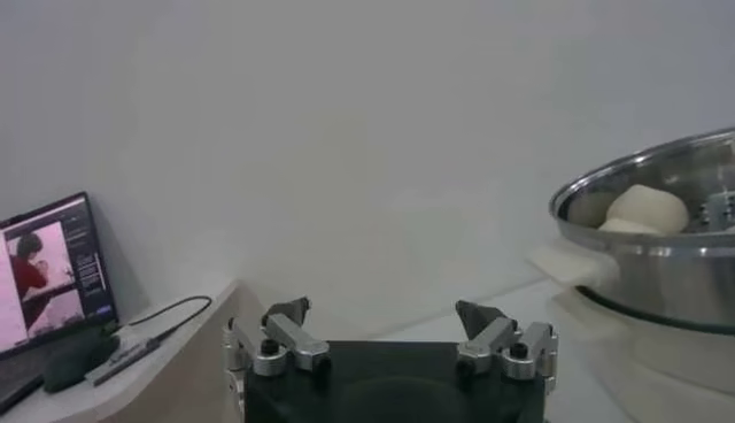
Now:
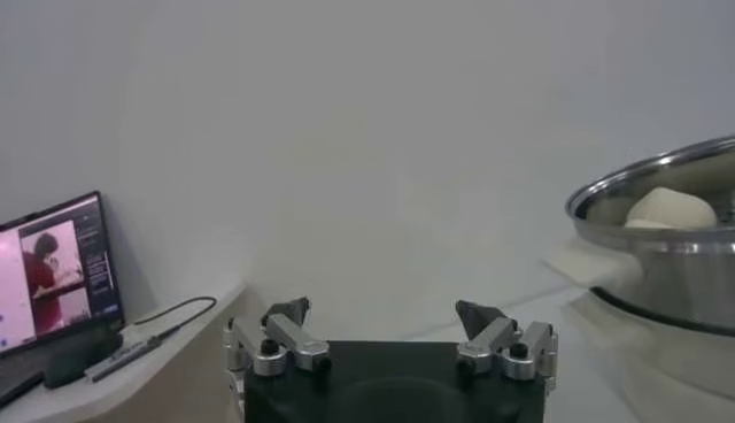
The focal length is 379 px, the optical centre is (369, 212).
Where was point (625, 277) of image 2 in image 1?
[604, 277]
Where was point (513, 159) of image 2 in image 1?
[499, 154]
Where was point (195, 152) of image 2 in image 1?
[184, 151]
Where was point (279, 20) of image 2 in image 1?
[265, 17]
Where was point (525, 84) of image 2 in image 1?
[510, 81]
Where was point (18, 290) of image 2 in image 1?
[8, 293]
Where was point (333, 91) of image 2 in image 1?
[321, 89]
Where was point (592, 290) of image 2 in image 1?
[574, 287]
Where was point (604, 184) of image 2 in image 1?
[585, 182]
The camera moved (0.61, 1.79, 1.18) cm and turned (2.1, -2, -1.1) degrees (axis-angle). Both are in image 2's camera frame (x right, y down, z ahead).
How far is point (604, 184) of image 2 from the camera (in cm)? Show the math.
Match in image 1: (585, 182)
Lens distortion: small
With the camera's turn undone = (585, 182) rotated by (-2.1, 2, 1.1) degrees = (603, 200)
Disparity in y = 200 - 184 = 16 px
Pixels from centre = 200 - 212 = -12 px
Depth = (focal length * move down - pixels from centre * move ahead) / disparity = (379 * 1.79 - (-12) * 1.18) / 16 = (678.41 - (-14.16)) / 16 = 692.57 / 16 = 43.3 cm
